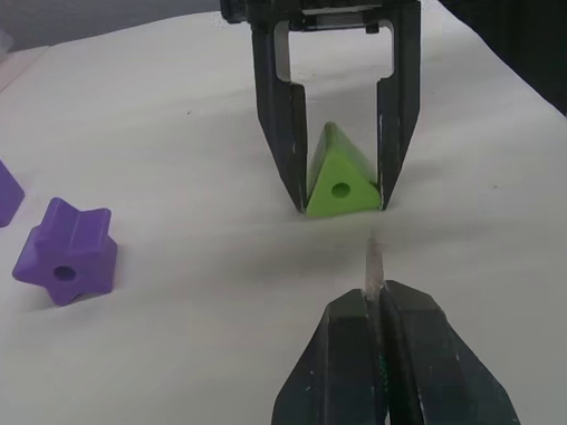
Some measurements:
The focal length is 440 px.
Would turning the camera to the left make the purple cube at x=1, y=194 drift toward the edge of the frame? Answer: no
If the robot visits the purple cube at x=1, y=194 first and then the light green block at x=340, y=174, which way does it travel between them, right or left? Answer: right
